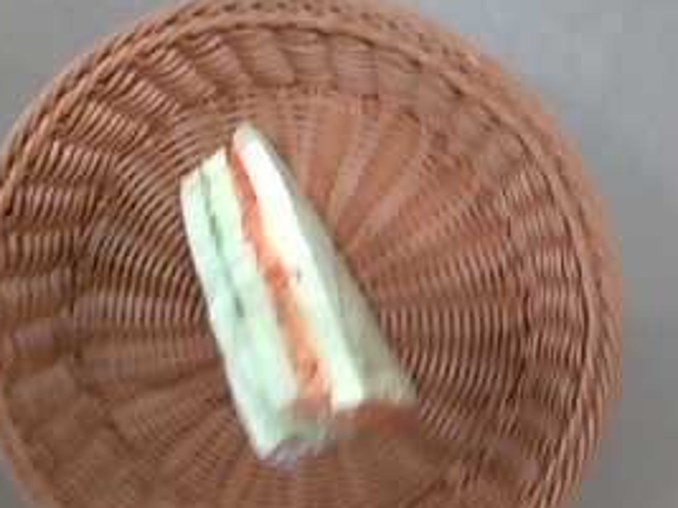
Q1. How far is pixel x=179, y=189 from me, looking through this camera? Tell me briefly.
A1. Pixel x=179, y=189 lies at roughly 18.5 in from the camera.

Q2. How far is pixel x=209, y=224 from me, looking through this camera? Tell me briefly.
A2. Pixel x=209, y=224 lies at roughly 17.0 in from the camera.

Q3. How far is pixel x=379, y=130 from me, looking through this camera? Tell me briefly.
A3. Pixel x=379, y=130 lies at roughly 18.1 in from the camera.

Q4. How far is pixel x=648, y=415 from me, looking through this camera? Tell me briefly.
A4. Pixel x=648, y=415 lies at roughly 19.1 in from the camera.

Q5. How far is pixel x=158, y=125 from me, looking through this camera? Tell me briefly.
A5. Pixel x=158, y=125 lies at roughly 18.4 in from the camera.

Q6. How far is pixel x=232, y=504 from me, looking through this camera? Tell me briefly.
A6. Pixel x=232, y=504 lies at roughly 19.3 in from the camera.

